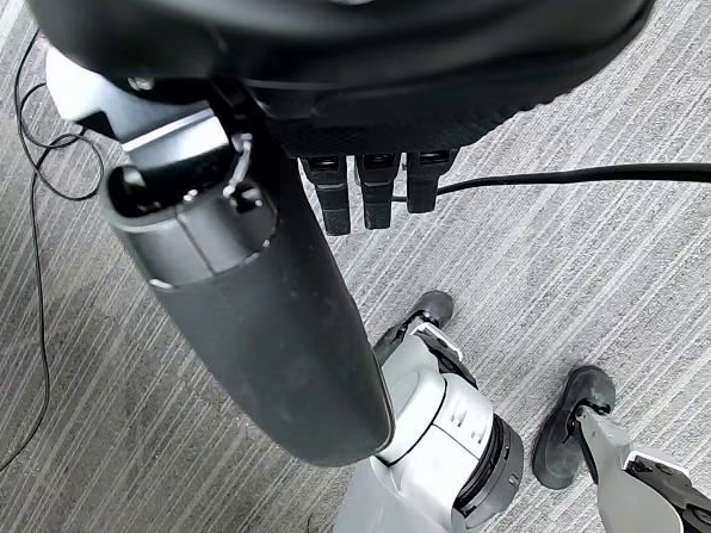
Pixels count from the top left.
From where the camera stands, is the spot at pixel (162, 73) or the spot at pixel (109, 376) closer?
A) the spot at pixel (162, 73)
B) the spot at pixel (109, 376)
=> A) the spot at pixel (162, 73)
Find which of the spot at pixel (687, 219) and the spot at pixel (86, 462) lies farther from the camera.
A) the spot at pixel (687, 219)
B) the spot at pixel (86, 462)
=> B) the spot at pixel (86, 462)
Give an estimate of the distance between the spot at pixel (124, 428) and the spot at pixel (179, 391).
A) 35.9 cm
B) 23.2 cm
C) 55.6 cm
D) 15.0 cm
=> D) 15.0 cm
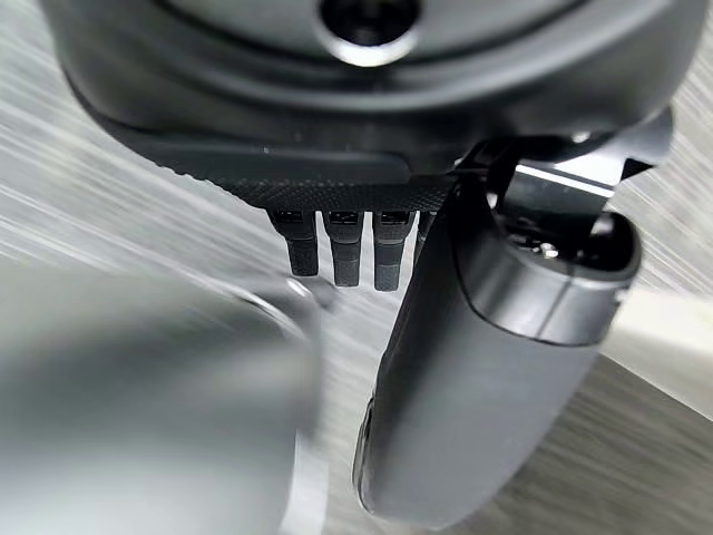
From where the camera stands, is the spot at pixel (481, 343) or the spot at pixel (176, 207) closer?
A) the spot at pixel (481, 343)
B) the spot at pixel (176, 207)
=> A) the spot at pixel (481, 343)
Find which of the spot at pixel (537, 428) and the spot at pixel (130, 229) lies farther from the camera.
A) the spot at pixel (537, 428)
B) the spot at pixel (130, 229)
=> B) the spot at pixel (130, 229)
Give an estimate of the distance between the spot at pixel (481, 343) and the spot at pixel (178, 233).
A) 34.9 cm
B) 101.6 cm
C) 59.6 cm
=> C) 59.6 cm
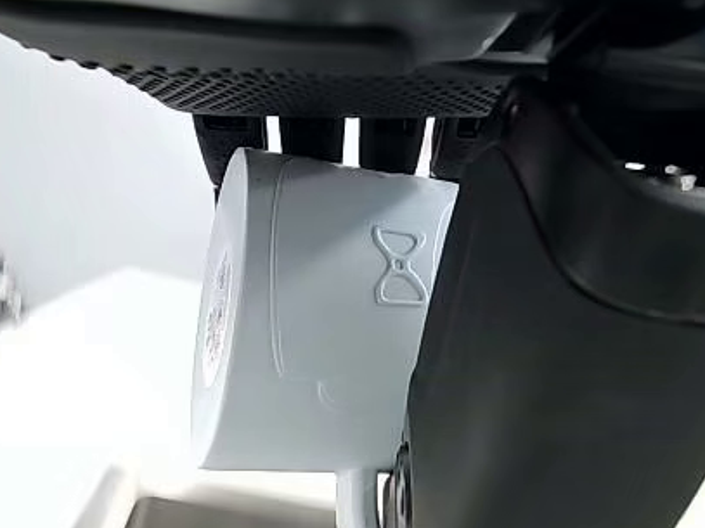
From where the camera stands, is the spot at pixel (359, 296) or the spot at pixel (499, 397) closer?
A) the spot at pixel (359, 296)
B) the spot at pixel (499, 397)
=> B) the spot at pixel (499, 397)
Find which of the spot at pixel (501, 317) and the spot at pixel (326, 449) lies farther from the camera.
A) the spot at pixel (326, 449)
B) the spot at pixel (501, 317)
=> A) the spot at pixel (326, 449)
Give an estimate of the distance between the spot at pixel (491, 305) and the spot at pixel (444, 360).
=> 1.2 cm
